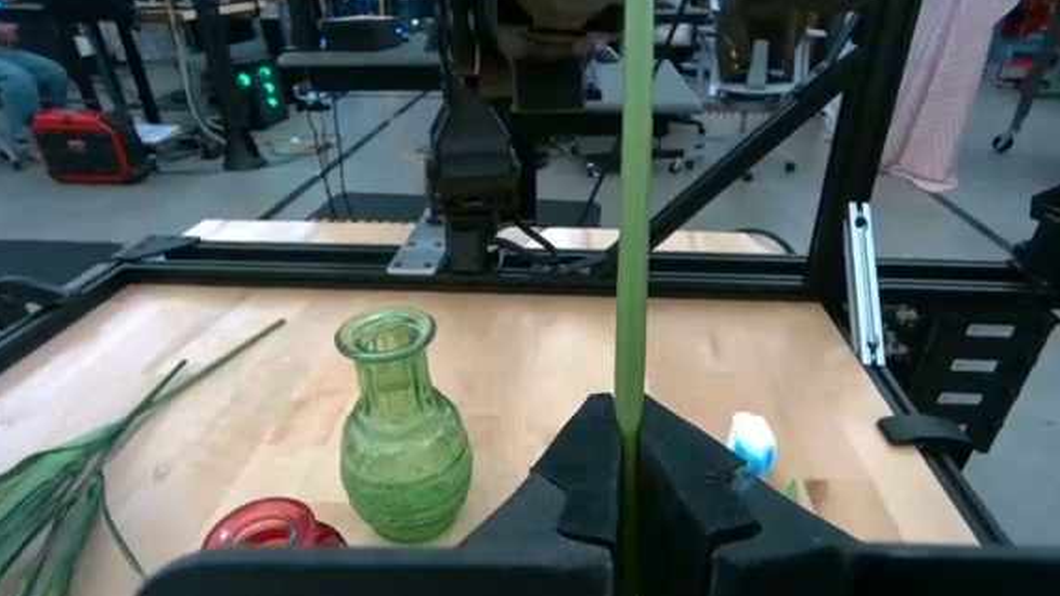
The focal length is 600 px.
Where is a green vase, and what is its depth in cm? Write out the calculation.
Location: (405, 448)
Edge pixels: (343, 427), (460, 422)
Span in pixels = √((460 - 343)² + (427 - 422)²) = 117 px
True span ≈ 6.3 cm
Distance = focal length · true span / span in pixels = 600 · 6.3 / 117 = 32.3 cm
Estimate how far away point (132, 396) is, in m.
0.475
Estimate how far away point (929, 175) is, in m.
3.581
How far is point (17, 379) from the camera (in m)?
0.494
